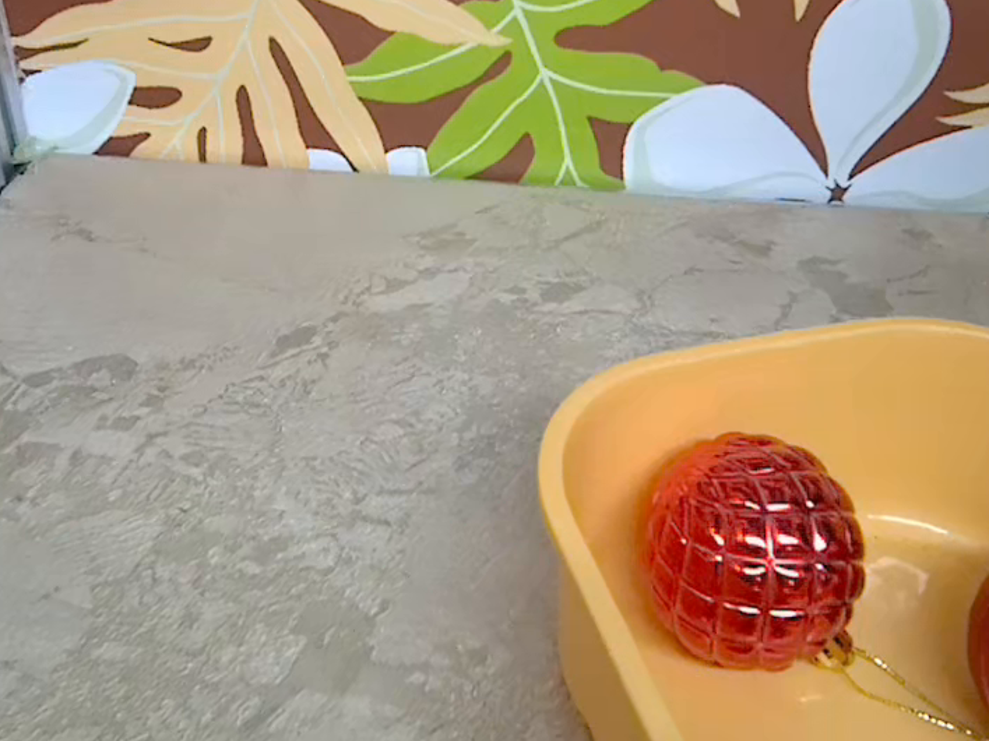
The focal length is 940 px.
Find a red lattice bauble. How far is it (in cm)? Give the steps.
Location: (752, 525)
Edge pixels: (646, 551), (862, 551)
Size in the image = 862 − 646 = 216 px
Actual size ≈ 5.3 cm
Distance = focal length × actual size ÷ size in the image = 940 × 5.3 ÷ 216 = 23.1 cm
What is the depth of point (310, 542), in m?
0.285
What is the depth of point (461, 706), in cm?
24.1
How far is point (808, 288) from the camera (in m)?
0.407
